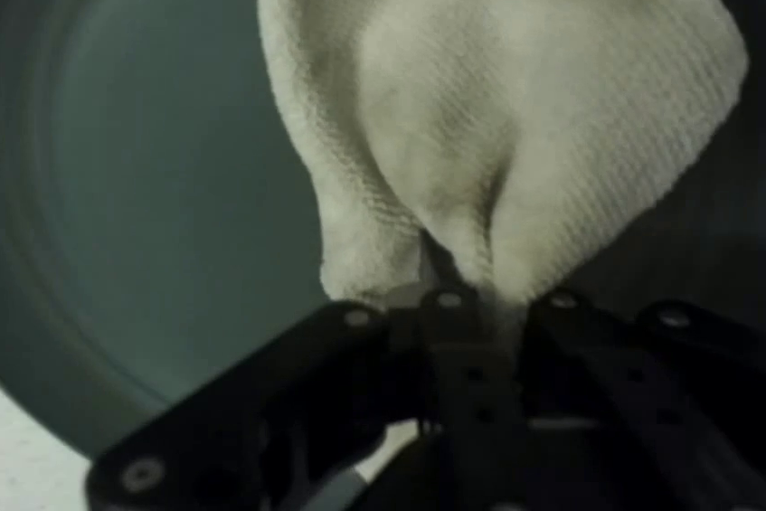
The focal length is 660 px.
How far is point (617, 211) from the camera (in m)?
0.136
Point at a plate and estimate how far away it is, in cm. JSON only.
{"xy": [167, 131], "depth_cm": 20.6}
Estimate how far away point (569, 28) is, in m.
0.143
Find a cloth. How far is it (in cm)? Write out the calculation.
Location: (466, 60)
Edges: (271, 84), (742, 84)
Size in the image = 742 - 271 = 471 px
Actual size: about 10.1 cm
Distance = focal length * actual size / size in the image = 660 * 10.1 / 471 = 14.2 cm
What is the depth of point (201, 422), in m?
0.094
